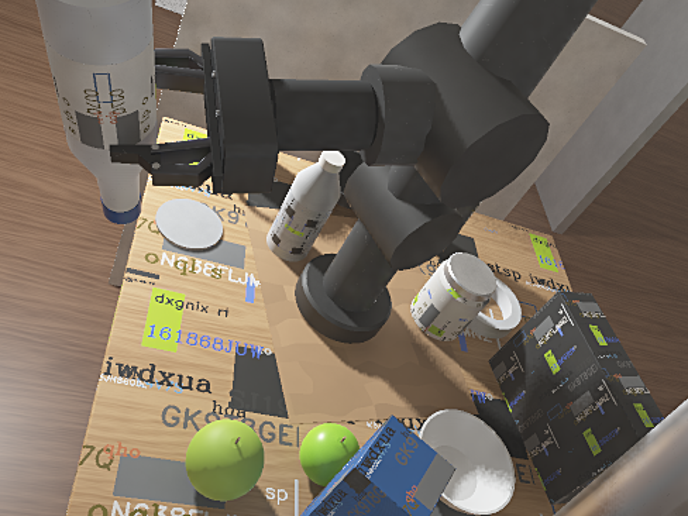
What depth does the camera see the bottle seen at (306, 207) at? I need it in centimetres. Answer in JSON.

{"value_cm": 83.8}

Checking: how far is the bottle seen at (306, 207) from the coaster seen at (189, 224)? I need it in centimetres. Answer in JSON.

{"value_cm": 15.8}

The jar seen at (453, 296) is how far from the camera? I need it in centimetres. Answer in JSON.

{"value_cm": 86.1}

